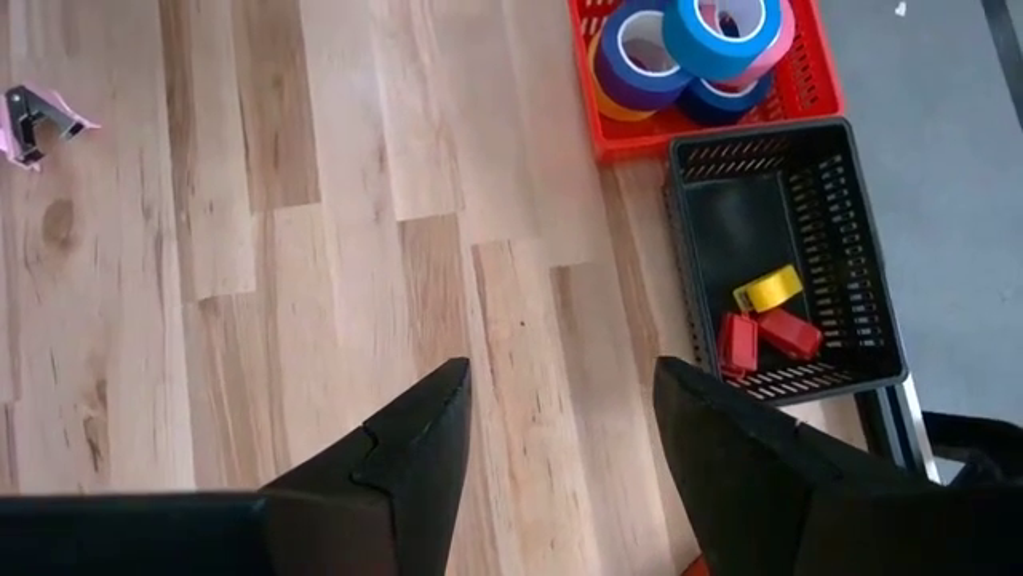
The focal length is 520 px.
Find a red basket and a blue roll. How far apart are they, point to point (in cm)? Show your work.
Red basket: pixel (804, 98), depth ~ 32.2 cm
Blue roll: pixel (712, 55), depth ~ 28.1 cm
Gap across the image ~ 7.4 cm
Depth gap = 32.2 - 28.1 = 4.1 cm
Distance = sqrt(gap across the image**2 + depth gap**2) = sqrt(7.4**2 + 4.1**2) = 8.5 cm
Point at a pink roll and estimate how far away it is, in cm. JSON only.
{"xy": [769, 58], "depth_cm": 30.8}
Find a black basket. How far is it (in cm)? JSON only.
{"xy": [764, 192], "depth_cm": 34.4}
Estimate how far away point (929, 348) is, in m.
1.264
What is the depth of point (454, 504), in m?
0.089
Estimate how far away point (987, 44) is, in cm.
141.9
